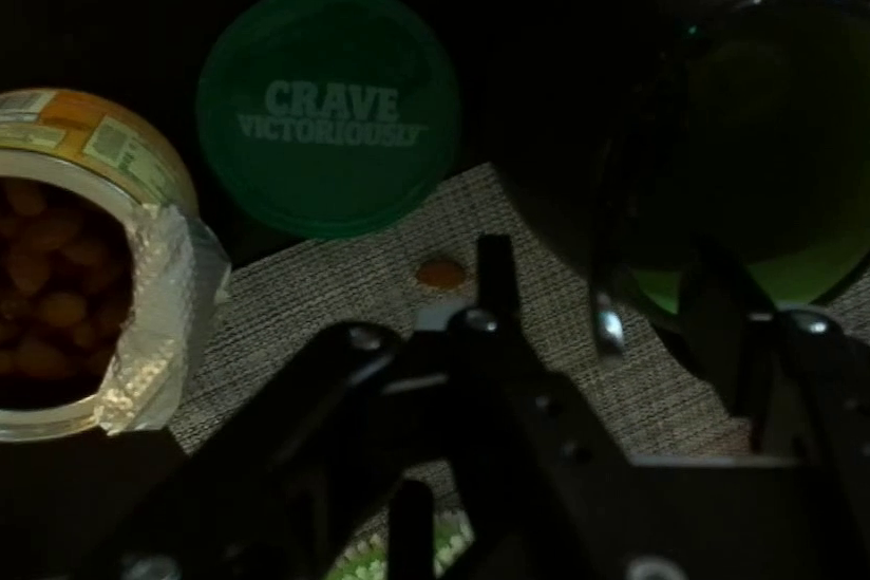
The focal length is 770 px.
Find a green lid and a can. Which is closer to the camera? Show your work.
Green lid: pixel (328, 85), depth ≈ 25.1 cm
Can: pixel (60, 137), depth ≈ 19.9 cm
Comparison: 19.9 < 25.1
Closer to the camera: can
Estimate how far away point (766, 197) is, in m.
0.217
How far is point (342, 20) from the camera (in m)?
0.245
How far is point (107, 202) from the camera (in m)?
0.195
